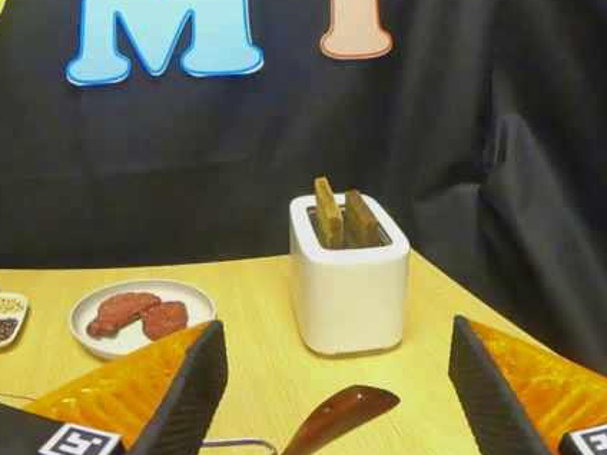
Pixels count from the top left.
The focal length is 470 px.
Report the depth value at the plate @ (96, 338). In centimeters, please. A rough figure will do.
The camera is 56 cm from the plate @ (96, 338).
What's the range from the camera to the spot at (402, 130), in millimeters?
Around 968 mm.
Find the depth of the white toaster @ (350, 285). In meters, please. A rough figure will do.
Somewhere near 0.48 m.
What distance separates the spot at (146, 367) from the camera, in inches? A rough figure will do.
Roughly 5 in.
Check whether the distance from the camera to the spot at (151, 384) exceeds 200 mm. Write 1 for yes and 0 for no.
0
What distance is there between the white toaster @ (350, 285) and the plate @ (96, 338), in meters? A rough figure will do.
The distance is about 0.35 m.
